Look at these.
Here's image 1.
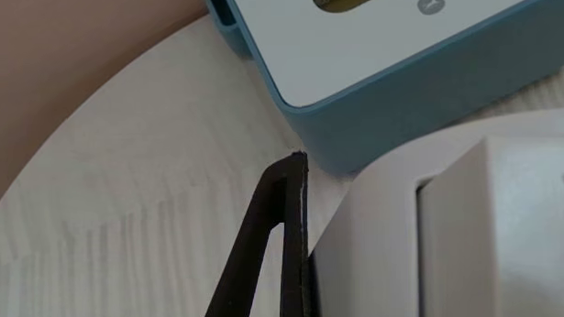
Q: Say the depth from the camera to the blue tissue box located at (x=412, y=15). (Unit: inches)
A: 11.6in
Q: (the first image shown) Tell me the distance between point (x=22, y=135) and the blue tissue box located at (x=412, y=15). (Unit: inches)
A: 14.2in
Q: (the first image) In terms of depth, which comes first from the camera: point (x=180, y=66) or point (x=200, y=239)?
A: Point (x=200, y=239)
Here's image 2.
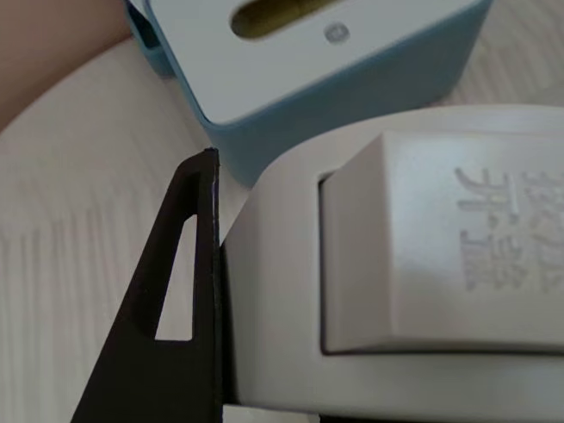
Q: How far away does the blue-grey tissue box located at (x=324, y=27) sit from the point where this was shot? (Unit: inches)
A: 12.3in
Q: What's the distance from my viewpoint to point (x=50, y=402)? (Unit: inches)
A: 13.3in
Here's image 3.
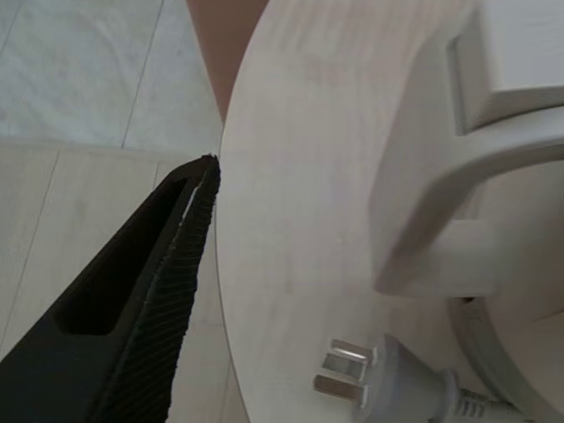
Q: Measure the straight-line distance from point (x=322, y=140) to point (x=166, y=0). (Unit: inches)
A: 46.0in
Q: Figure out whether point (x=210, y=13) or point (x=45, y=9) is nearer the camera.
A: Point (x=210, y=13)
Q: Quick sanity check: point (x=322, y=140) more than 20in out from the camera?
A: No
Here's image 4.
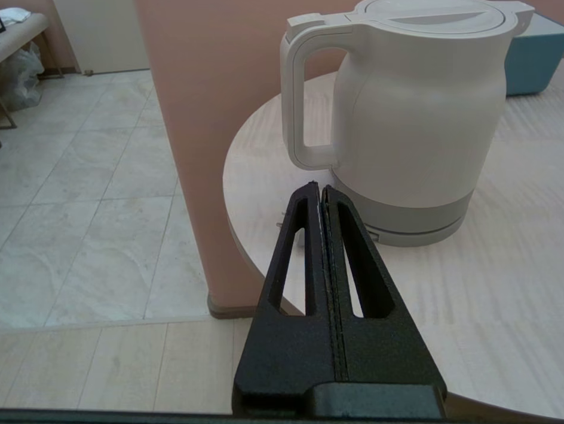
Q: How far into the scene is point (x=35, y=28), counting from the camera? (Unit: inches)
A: 90.5in
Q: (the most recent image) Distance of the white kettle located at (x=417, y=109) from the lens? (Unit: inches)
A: 11.1in
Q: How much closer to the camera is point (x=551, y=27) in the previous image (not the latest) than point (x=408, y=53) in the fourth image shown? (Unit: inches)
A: 7.5in
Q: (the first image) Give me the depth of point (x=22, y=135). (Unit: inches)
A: 20.2in
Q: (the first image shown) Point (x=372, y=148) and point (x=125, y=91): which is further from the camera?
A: Point (x=125, y=91)
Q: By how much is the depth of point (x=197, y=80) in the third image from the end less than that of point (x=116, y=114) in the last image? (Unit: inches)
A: 75.9in
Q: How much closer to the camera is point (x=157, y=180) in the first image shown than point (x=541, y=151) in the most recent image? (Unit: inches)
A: 3.1in
